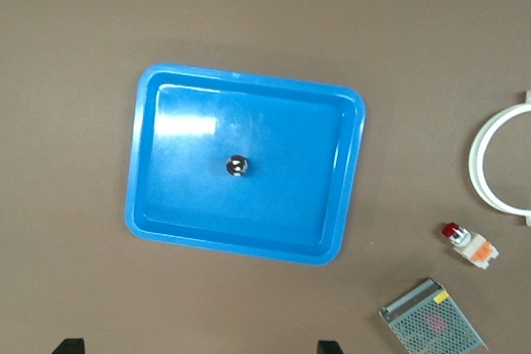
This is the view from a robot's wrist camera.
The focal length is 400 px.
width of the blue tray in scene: 332 mm
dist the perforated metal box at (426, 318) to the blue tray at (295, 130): 348 mm
